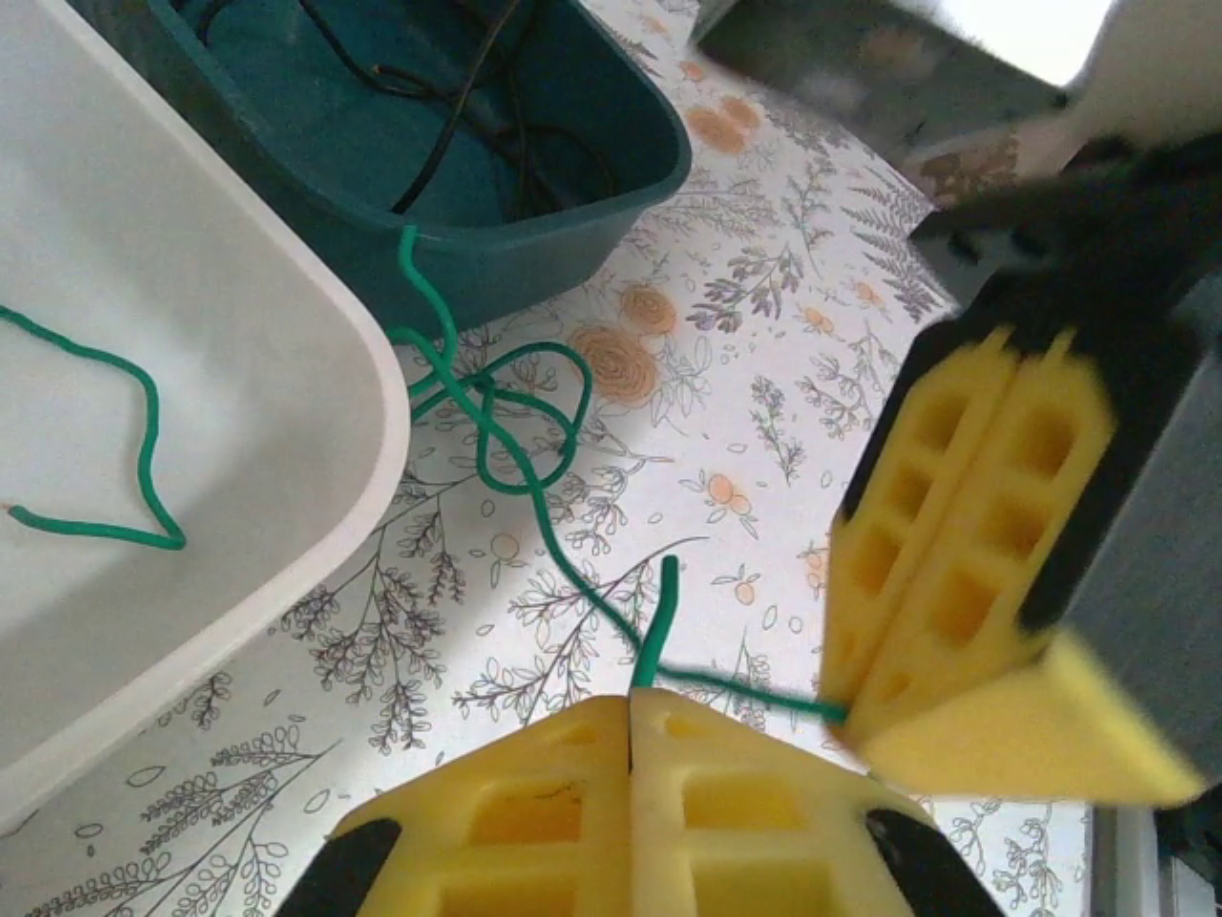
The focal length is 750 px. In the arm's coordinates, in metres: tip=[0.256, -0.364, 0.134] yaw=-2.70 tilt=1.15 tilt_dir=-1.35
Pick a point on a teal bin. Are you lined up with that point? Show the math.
Teal bin: pixel (573, 211)
Spot straight below the gripper: (421, 867)
Gap right in the image ≈ 0.004 m
Gap up in the image ≈ 0.167 m
Image right, in the arm's axes = (cos(yaw), sin(yaw)) = (cos(-2.70), sin(-2.70)) = (-0.904, -0.427)
Image up, in the arm's axes = (-sin(yaw), cos(yaw)) = (0.427, -0.904)
Move = gap right · image right + gap up · image up = 0.004 · (-0.904, -0.427) + 0.167 · (0.427, -0.904) = (0.068, -0.153) m
Goal = tip + move = (0.256, -0.364) + (0.068, -0.153) = (0.324, -0.517) m
Distance to move = √(0.068² + (-0.153)²) = 0.167 m
Lined up (within 0.02 m)? 0.167 ≥ 0.02, so no
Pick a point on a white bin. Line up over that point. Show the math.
White bin: pixel (228, 346)
Spot straight below the gripper: (421, 867)
Gap right in the image ≈ -0.078 m
Gap up in the image ≈ 0.119 m
Image right, in the arm's axes = (cos(yaw), sin(yaw)) = (cos(-2.70), sin(-2.70)) = (-0.904, -0.427)
Image up, in the arm's axes = (-sin(yaw), cos(yaw)) = (0.427, -0.904)
Move = gap right · image right + gap up · image up = -0.078 · (-0.904, -0.427) + 0.119 · (0.427, -0.904) = (0.121, -0.074) m
Goal = tip + move = (0.256, -0.364) + (0.121, -0.074) = (0.377, -0.438) m
Distance to move = √(0.121² + (-0.074)²) = 0.142 m
Lined up to begin with (within 0.02 m)? 0.142 ≥ 0.02, so no
